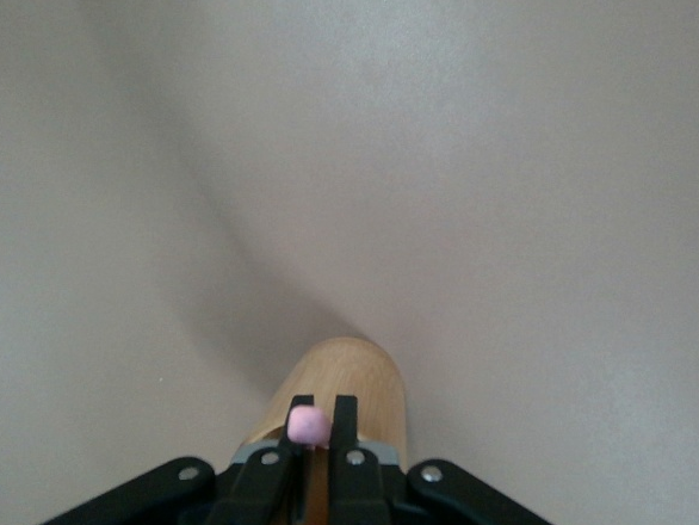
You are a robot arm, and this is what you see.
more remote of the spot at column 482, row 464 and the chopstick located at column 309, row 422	the spot at column 482, row 464
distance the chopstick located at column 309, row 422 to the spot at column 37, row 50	32.9 centimetres
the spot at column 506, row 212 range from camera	29.6 centimetres
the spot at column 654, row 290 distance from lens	29.2 centimetres
